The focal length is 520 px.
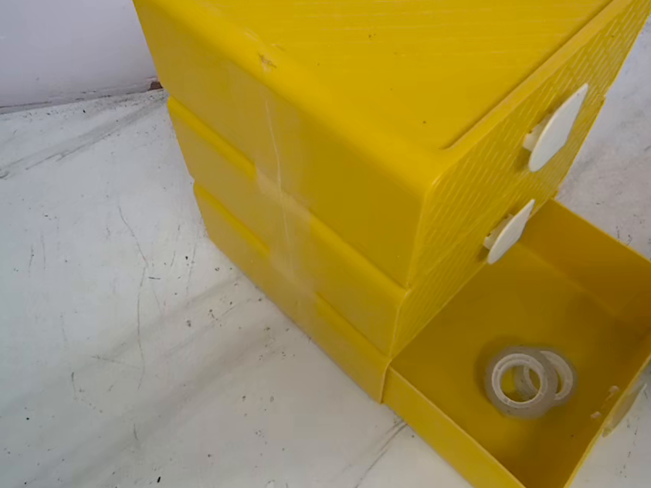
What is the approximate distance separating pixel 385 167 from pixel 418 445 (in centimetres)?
22.7

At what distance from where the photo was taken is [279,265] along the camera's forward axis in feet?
1.162

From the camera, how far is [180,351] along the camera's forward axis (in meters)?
0.405

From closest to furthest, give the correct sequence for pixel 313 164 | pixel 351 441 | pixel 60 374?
pixel 313 164 → pixel 351 441 → pixel 60 374

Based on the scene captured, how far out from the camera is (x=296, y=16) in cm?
25.8

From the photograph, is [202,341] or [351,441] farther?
[202,341]

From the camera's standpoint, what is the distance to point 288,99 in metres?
0.230

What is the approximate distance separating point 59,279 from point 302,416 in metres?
0.244

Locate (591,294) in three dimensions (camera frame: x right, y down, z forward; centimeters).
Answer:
(21.1, 4.0, 42.2)

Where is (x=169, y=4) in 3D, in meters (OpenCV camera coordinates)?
(-0.077, -0.109, 0.266)

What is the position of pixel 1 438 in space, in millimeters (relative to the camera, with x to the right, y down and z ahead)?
(-241, 136, 366)

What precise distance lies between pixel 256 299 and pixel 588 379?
26.0 cm

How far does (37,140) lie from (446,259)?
18.31 inches

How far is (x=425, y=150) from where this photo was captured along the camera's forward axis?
0.665 ft

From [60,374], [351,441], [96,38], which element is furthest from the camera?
[96,38]

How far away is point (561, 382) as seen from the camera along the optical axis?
0.376 m

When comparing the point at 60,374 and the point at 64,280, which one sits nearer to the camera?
the point at 60,374

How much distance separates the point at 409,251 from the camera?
225mm

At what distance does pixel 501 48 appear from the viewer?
0.242 m

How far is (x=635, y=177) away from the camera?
498 millimetres

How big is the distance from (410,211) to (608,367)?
0.271 meters

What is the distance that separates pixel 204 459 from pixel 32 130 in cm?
39.0

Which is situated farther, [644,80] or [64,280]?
[644,80]
